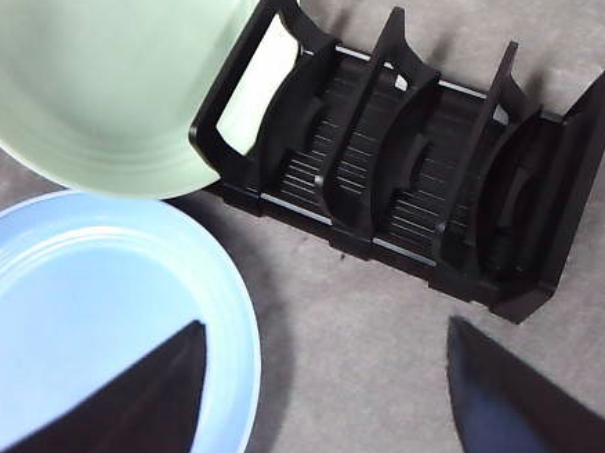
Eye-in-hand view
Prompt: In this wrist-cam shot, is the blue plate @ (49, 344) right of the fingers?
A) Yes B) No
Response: B) No

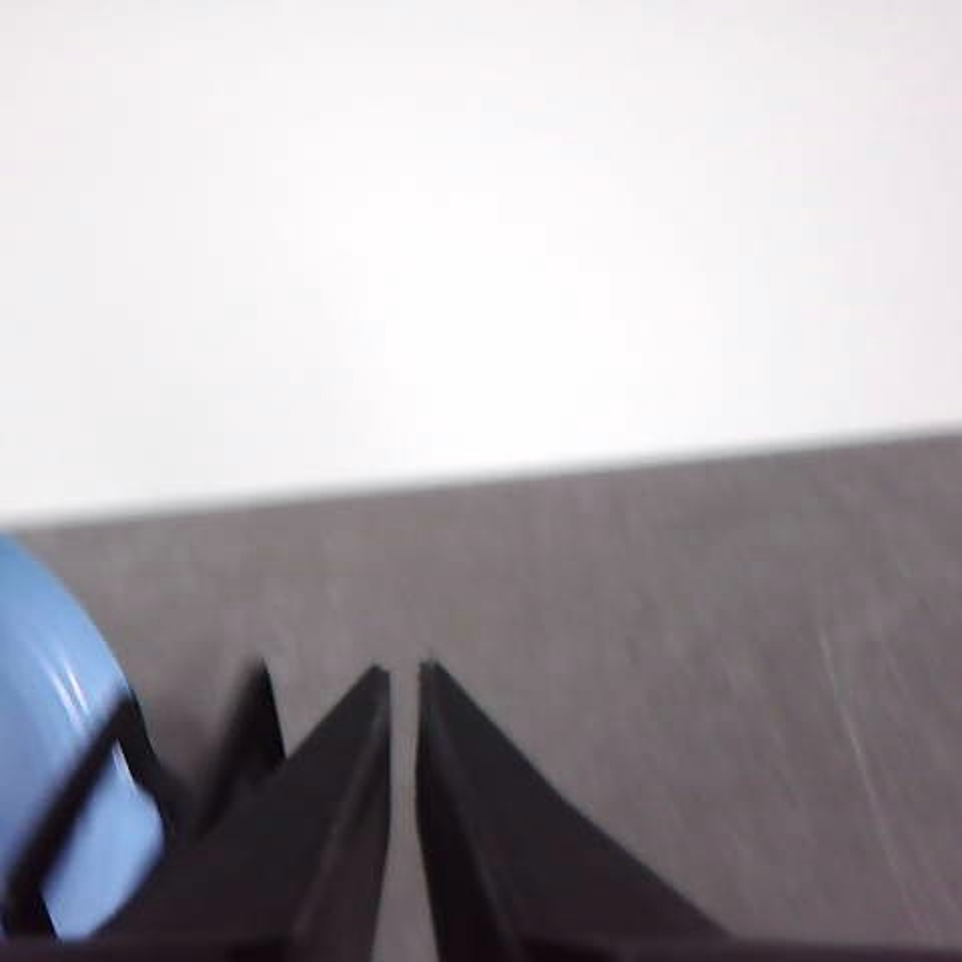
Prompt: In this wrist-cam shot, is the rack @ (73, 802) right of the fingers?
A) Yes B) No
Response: B) No

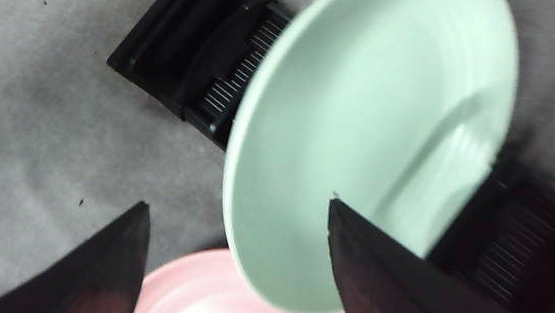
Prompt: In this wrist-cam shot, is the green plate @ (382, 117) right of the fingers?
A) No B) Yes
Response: B) Yes

